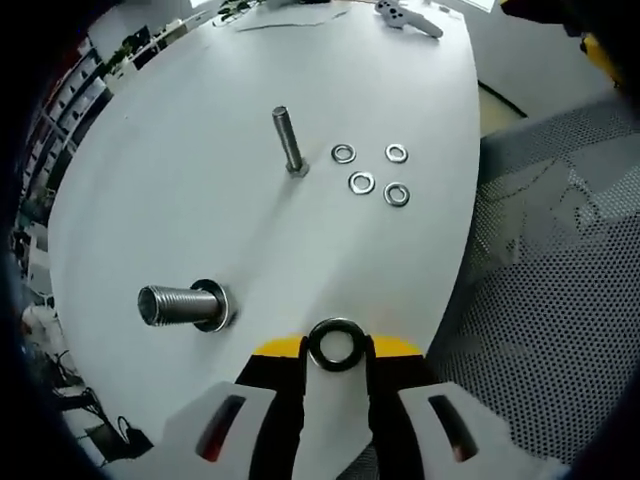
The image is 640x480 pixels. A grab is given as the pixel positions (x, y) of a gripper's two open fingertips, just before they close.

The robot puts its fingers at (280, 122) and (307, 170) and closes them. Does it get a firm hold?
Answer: Yes

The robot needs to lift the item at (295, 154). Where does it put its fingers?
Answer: [[263, 166], [313, 127]]

